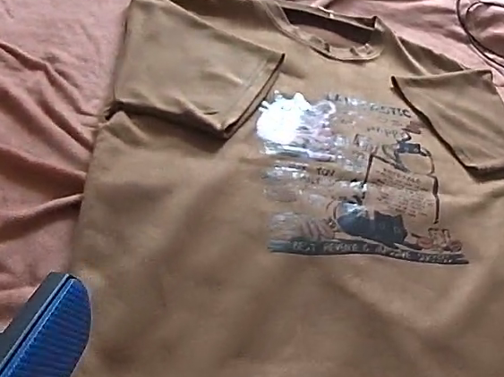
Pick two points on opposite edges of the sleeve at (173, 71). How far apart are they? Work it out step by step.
True span ≈ 15.3 cm
Endpoints: (123, 47), (252, 109)
Span in the image = √((252 − 123)² + (109 − 47)²) = 143 px
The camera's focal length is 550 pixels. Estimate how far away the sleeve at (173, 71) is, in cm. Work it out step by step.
Distance = focal length × true span ÷ span in the image = 550 × 15.3 ÷ 143 = 58.8 cm
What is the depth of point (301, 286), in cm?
41.4
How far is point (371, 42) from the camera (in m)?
0.766
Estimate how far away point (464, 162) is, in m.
0.620
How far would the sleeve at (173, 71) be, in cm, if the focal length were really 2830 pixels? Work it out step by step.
Distance = focal length × true span ÷ span in the image = 2830 × 15.3 ÷ 143 = 302.8 cm
